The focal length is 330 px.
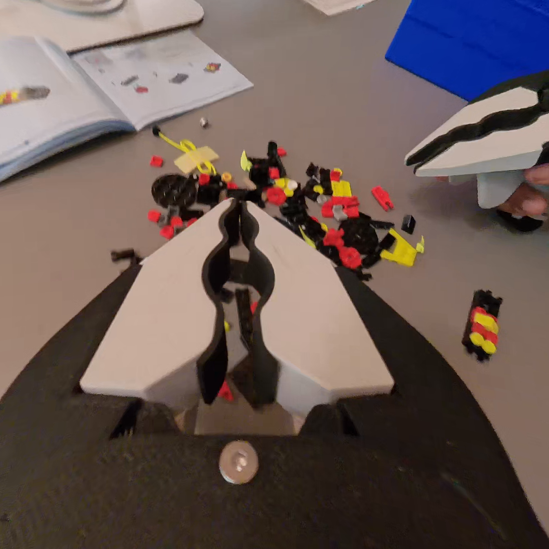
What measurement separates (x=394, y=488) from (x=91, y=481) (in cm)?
4.4

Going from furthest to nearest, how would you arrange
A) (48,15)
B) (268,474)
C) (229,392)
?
(48,15) > (229,392) > (268,474)

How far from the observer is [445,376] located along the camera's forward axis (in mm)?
73

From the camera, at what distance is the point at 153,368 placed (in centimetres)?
6.8

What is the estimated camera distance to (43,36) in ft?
0.838

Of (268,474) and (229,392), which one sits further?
(229,392)

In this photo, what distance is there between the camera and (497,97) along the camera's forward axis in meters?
0.234

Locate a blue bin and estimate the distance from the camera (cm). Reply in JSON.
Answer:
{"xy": [510, 16], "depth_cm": 32.3}

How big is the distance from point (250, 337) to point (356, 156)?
20.3 cm

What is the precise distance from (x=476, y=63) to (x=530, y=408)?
0.355 metres

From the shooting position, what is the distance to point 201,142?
25.8 cm

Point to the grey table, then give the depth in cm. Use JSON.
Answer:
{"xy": [277, 83], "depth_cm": 32.3}

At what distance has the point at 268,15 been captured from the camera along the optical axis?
1.252 ft

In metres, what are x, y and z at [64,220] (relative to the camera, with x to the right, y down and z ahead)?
(-0.136, -0.035, 0.196)

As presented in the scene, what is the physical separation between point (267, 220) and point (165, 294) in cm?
4.8

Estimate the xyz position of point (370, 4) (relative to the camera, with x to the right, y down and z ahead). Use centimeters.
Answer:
(14.4, -41.5, 47.5)

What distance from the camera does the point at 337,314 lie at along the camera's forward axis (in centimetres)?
8.4

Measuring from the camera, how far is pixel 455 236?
29.0cm

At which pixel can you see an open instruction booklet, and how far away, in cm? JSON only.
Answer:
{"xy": [23, 109], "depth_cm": 19.8}

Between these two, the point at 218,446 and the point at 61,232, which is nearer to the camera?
the point at 218,446
